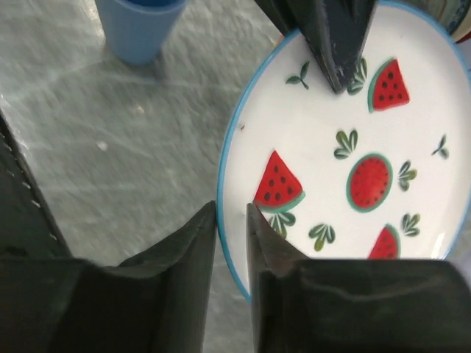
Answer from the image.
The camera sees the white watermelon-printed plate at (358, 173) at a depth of 7 in.
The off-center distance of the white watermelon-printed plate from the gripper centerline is 3 in right.
